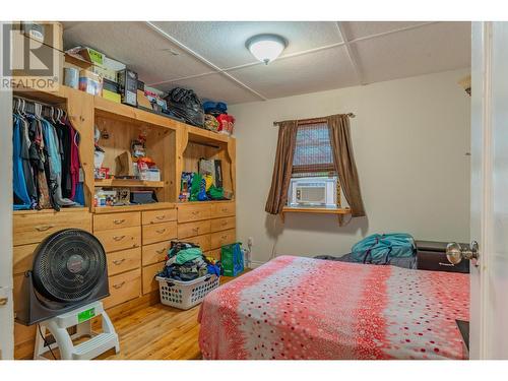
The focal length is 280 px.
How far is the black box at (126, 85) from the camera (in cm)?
261.1
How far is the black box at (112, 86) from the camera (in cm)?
252.0
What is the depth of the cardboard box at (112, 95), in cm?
250.9
